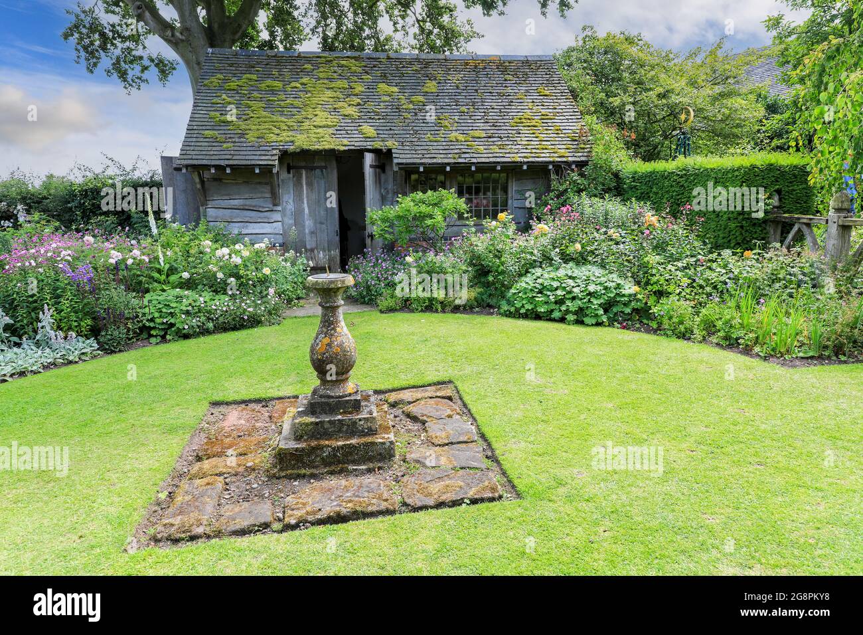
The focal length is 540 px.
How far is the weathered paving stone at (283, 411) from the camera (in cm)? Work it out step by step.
Edges: (297, 398), (274, 423)
Actual size ≈ 35.3 cm
Size in pixels = √((297 - 274)² + (423 - 398)²) = 34 px
Depth = focal length · actual size / size in pixels = 540 · 35.3 / 34 = 560.6 cm
